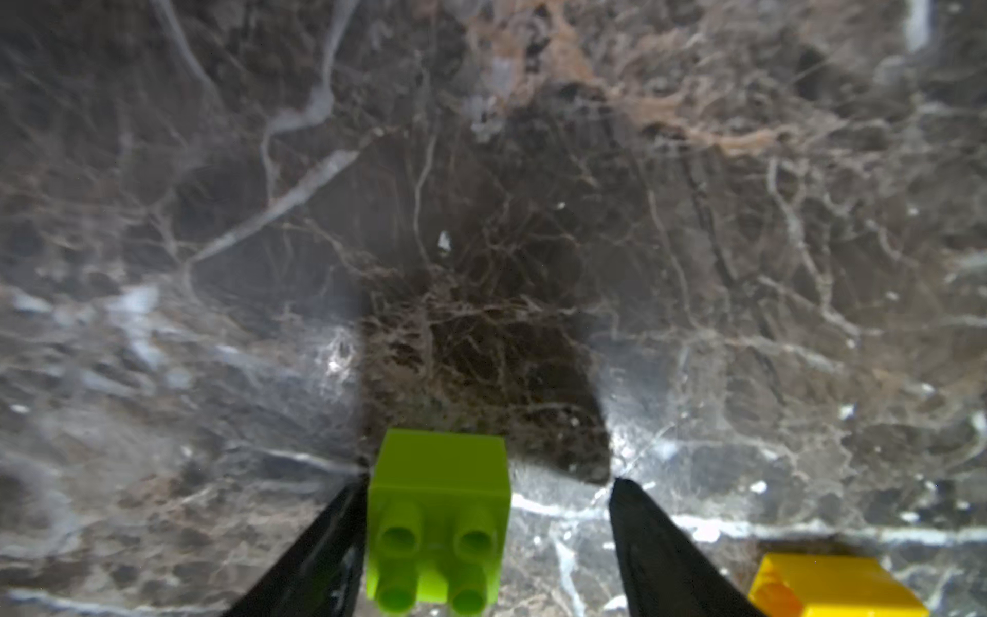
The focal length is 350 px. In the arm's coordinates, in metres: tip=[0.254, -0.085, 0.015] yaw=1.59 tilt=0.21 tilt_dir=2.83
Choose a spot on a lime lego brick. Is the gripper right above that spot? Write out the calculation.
Lime lego brick: pixel (438, 523)
Where the gripper would land: (485, 495)
Offset right in the picture ≈ -0.012 m
Offset up in the picture ≈ 0.009 m (measured in the arm's xy plane; from this camera angle, the point appears below the landing spot)
Picture right, in the arm's axes = (cos(yaw), sin(yaw)) = (cos(1.59), sin(1.59)) = (-0.019, 1.000)
Picture up, in the arm's axes = (-sin(yaw), cos(yaw)) = (-1.000, -0.019)
Move = offset right × picture right + offset up × picture up = -0.012 × (-0.019, 1.000) + 0.009 × (-1.000, -0.019) = (-0.009, -0.012) m
New position = tip + move = (0.254, -0.085) + (-0.009, -0.012) = (0.245, -0.097) m
Length of the move = √((-0.009)² + (-0.012)²) = 0.015 m
Lined up (within 0.02 m)? 0.015 < 0.02, so yes
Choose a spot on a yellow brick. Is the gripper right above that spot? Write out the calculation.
Yellow brick: pixel (833, 587)
Where the gripper would land: (485, 495)
Offset right in the picture ≈ 0.102 m
Offset up in the picture ≈ -0.032 m
Picture right, in the arm's axes = (cos(yaw), sin(yaw)) = (cos(1.59), sin(1.59)) = (-0.019, 1.000)
Picture up, in the arm's axes = (-sin(yaw), cos(yaw)) = (-1.000, -0.019)
Move = offset right × picture right + offset up × picture up = 0.102 × (-0.019, 1.000) + (-0.032) × (-1.000, -0.019) = (0.030, 0.103) m
New position = tip + move = (0.254, -0.085) + (0.030, 0.103) = (0.284, 0.018) m
Length of the move = √(0.030² + 0.103²) = 0.107 m
Lined up (within 0.02 m)? 0.107 ≥ 0.02, so no
